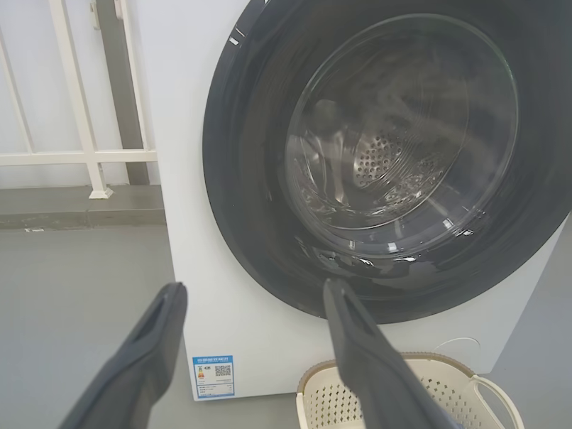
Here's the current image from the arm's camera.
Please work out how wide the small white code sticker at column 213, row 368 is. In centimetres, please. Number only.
6.0
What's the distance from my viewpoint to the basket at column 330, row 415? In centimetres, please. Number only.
57.5
